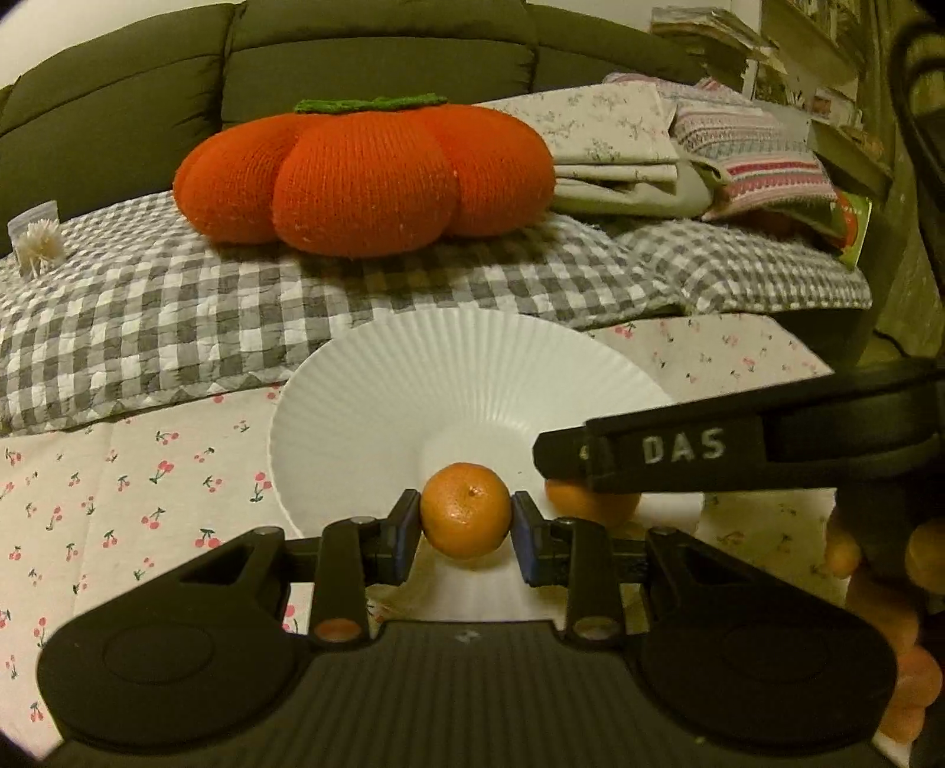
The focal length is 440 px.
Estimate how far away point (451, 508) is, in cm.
13.7
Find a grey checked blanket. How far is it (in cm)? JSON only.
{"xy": [207, 308], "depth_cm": 26.0}
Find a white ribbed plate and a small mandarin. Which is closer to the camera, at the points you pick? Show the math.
White ribbed plate: at (414, 384), depth ~ 25.3 cm
Small mandarin: at (465, 510), depth ~ 13.7 cm
Comparison: 13.7 < 25.3
Answer: small mandarin
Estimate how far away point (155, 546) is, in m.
0.174
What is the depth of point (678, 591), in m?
0.067
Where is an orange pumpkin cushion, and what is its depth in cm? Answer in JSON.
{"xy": [367, 178], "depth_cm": 25.1}
